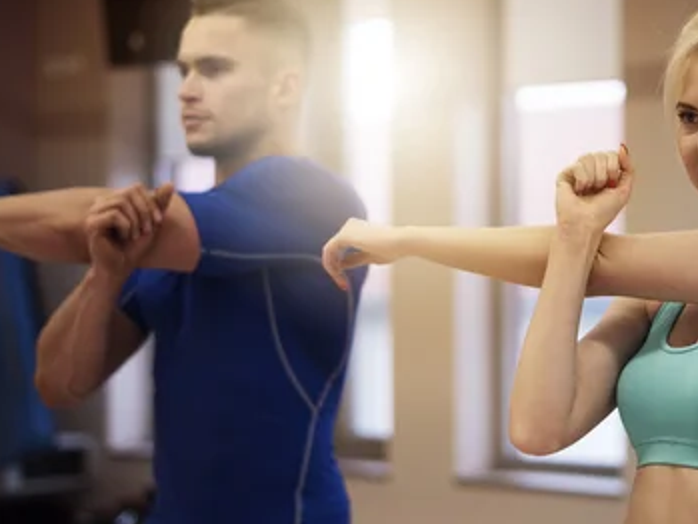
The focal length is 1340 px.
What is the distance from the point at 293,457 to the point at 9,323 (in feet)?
12.0

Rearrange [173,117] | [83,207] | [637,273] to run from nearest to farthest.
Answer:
[637,273] → [83,207] → [173,117]

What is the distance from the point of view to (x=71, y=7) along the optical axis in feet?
20.1

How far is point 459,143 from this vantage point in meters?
4.75

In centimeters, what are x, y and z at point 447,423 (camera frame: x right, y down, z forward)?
(36, 59, 491)

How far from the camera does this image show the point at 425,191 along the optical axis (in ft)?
15.9

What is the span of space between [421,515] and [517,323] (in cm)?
80

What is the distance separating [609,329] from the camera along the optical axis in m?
1.53

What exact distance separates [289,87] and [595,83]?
2381mm

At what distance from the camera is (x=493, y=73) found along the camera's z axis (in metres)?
4.83

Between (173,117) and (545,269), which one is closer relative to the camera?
(545,269)

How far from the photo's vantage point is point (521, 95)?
457cm

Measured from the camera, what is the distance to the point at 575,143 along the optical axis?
4276 millimetres

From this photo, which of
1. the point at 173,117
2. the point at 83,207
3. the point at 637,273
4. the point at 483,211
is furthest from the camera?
the point at 173,117

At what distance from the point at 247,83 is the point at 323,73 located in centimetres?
285

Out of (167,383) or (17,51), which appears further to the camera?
(17,51)

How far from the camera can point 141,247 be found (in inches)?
74.0

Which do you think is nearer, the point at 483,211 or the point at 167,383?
the point at 167,383

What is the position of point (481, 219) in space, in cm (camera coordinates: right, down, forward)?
(47, -15, 469)

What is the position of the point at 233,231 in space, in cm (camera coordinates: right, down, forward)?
(-17, -4, 194)

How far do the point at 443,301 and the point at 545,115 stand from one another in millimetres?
875

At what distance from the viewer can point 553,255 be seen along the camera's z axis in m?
1.42

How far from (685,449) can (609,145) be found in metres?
2.53
